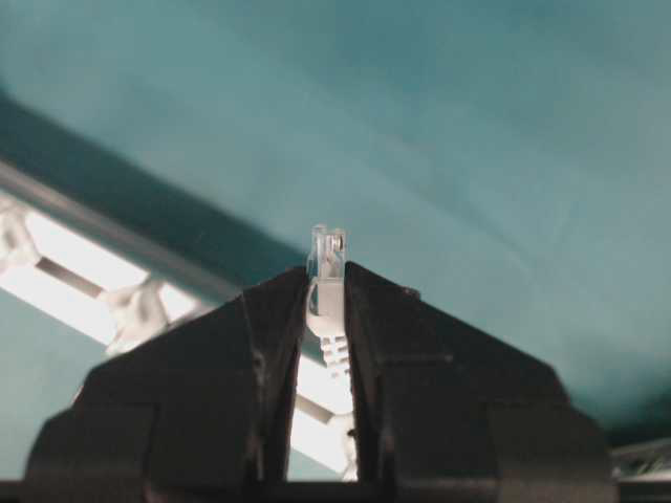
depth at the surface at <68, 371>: 0.266 m
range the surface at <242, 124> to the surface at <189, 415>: 0.165 m
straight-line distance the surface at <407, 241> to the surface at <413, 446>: 0.156 m
